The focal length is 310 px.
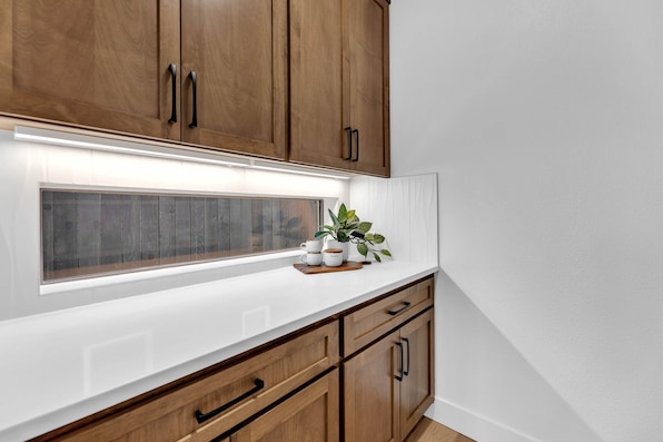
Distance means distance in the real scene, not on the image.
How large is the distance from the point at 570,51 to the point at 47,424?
2.00 metres

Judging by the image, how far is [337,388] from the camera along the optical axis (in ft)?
3.51

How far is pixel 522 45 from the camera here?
1.46 meters

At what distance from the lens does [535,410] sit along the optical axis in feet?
4.73

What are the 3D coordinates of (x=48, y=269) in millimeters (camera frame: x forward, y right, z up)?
(1002, -922, -159)

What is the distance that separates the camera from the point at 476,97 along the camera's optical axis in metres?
1.60

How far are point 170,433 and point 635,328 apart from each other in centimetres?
161

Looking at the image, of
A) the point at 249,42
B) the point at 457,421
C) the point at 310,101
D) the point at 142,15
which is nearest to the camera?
the point at 142,15

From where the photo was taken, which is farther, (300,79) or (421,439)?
(421,439)

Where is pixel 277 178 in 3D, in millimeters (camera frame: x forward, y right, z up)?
(1653, -290, 228)

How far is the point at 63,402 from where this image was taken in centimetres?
51

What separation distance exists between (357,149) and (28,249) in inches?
53.4

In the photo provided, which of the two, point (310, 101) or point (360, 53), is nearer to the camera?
point (310, 101)

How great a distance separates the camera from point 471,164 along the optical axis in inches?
63.7

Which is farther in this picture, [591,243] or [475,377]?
[475,377]

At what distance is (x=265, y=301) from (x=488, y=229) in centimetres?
116

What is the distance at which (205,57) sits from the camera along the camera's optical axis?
101 cm

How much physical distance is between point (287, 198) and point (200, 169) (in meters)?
0.56

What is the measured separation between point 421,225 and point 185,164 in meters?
1.26

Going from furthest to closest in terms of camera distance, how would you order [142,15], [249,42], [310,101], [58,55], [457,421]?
[457,421] > [310,101] > [249,42] > [142,15] > [58,55]

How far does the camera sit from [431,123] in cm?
175

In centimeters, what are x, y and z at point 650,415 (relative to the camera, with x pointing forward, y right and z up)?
(118, 120, -73)

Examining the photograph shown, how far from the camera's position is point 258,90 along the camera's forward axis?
46.1 inches
